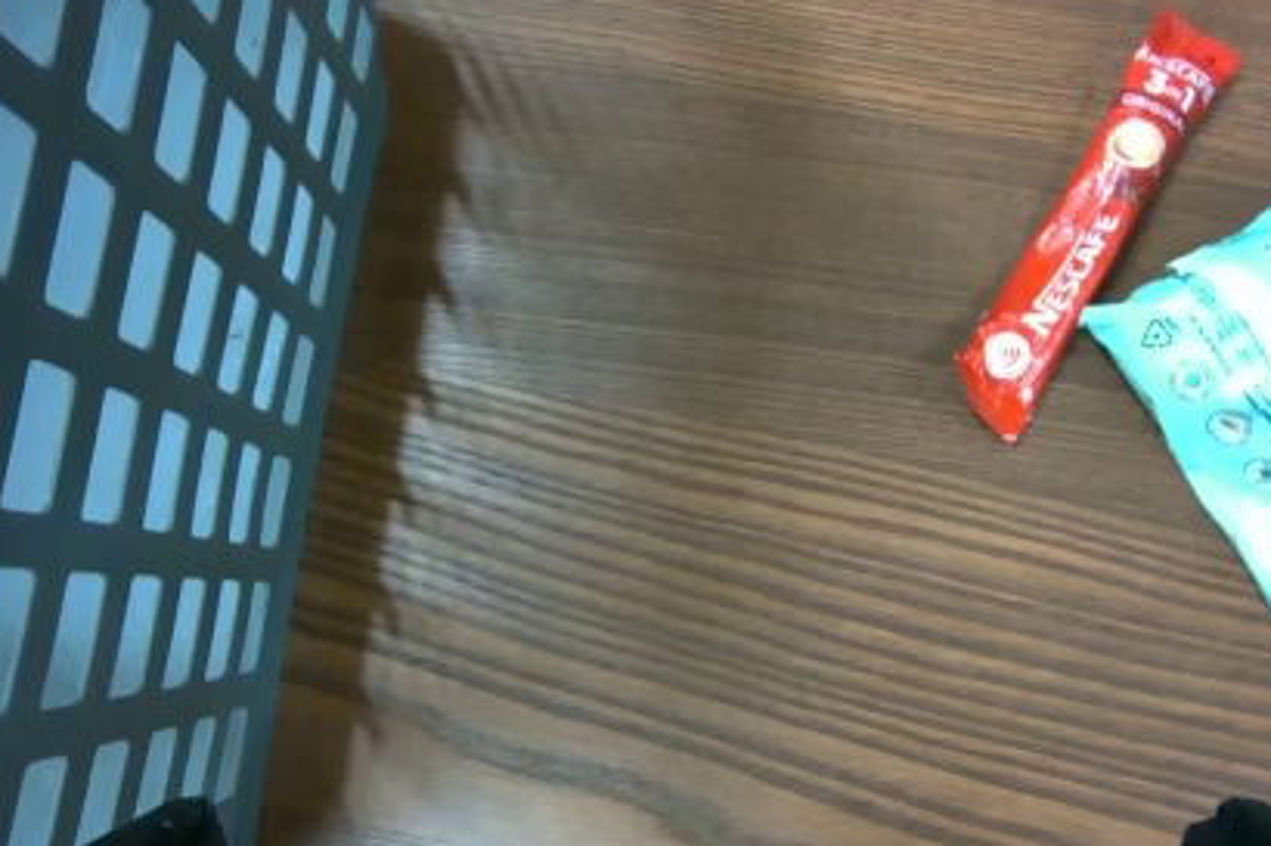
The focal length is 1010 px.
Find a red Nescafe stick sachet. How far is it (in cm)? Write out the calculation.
Position in the image: (1185, 66)
Edge pixels: (977, 412), (1203, 34)
Apparent span = √((1203 - 977)² + (412 - 34)²) = 440 px
Actual span ≈ 15.0 cm
Depth = focal length · actual span / apparent span = 1010 · 15.0 / 440 = 34.4 cm
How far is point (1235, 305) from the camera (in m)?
0.298
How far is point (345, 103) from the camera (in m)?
0.300
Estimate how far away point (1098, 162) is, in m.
0.332
